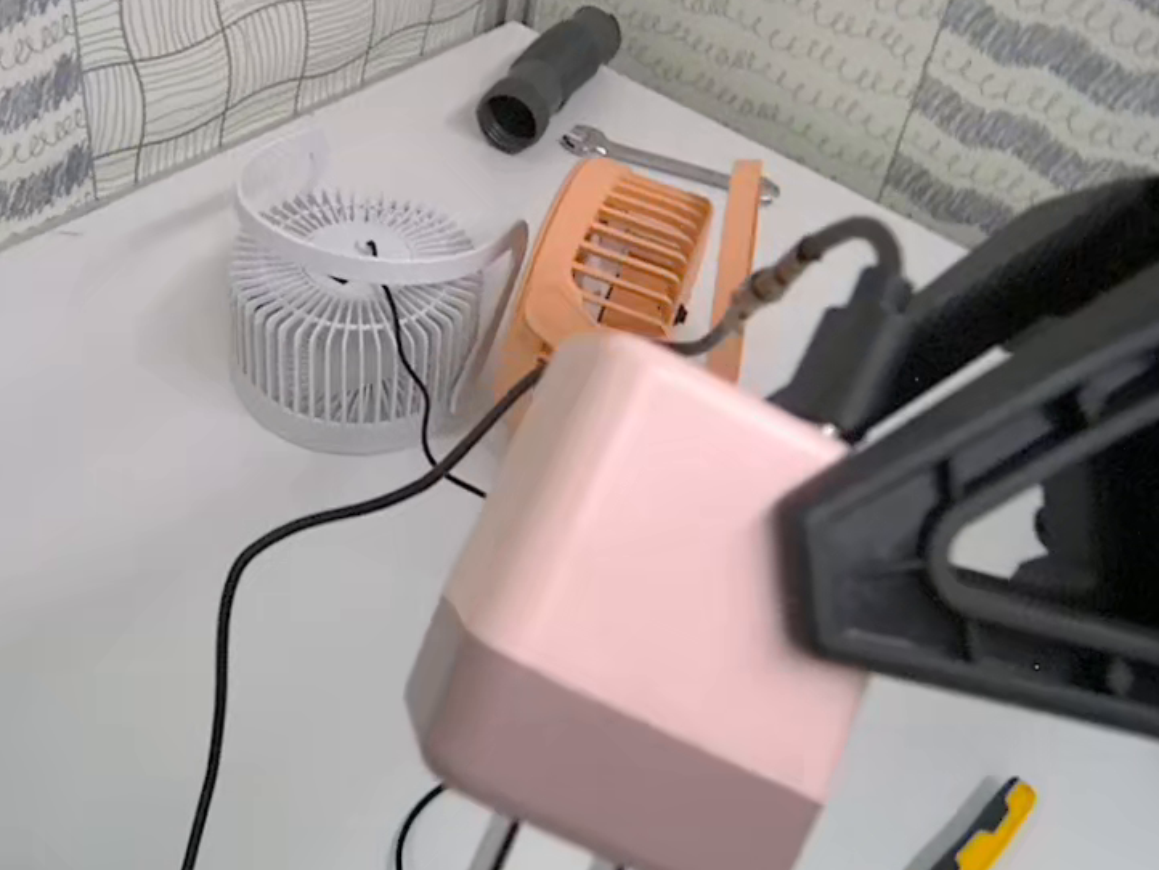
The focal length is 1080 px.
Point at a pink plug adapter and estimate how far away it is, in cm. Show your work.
Location: (617, 694)
Edges: (569, 839), (764, 403)
Size in the image = √((764 − 569)² + (839 − 403)²) = 478 px
Physical size ≈ 4.9 cm
Distance = focal length × physical size ÷ size in the image = 1080 × 4.9 ÷ 478 = 11.1 cm
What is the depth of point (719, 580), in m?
0.114
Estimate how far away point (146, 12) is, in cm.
65.1
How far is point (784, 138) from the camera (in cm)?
81.2
